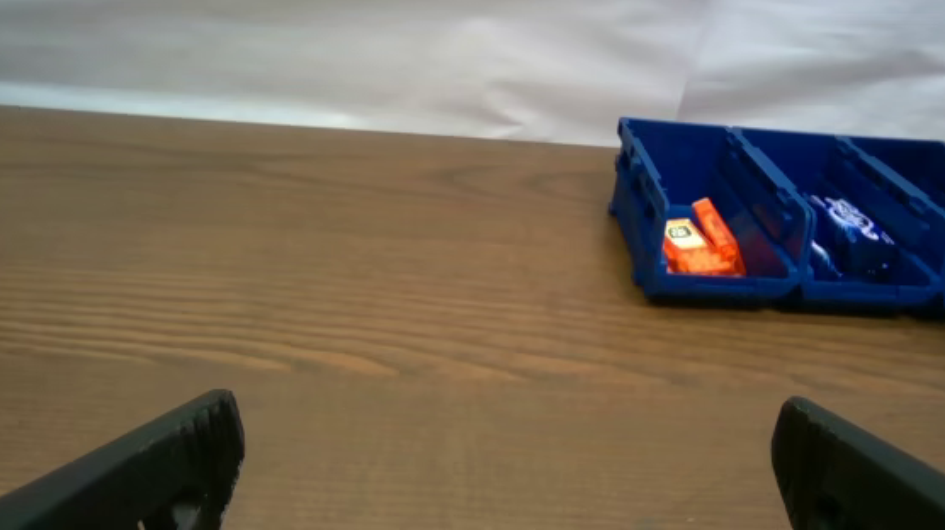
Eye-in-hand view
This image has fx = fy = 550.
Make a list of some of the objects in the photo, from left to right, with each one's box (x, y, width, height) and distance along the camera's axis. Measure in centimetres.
1. blue plastic bin: [610, 119, 201, 183]; 49.8 cm
2. orange snack package: [692, 197, 54, 78]; 42.4 cm
3. dark blue snack package: [804, 194, 93, 88]; 39.8 cm
4. dark blue snack package: [809, 241, 34, 39]; 41.4 cm

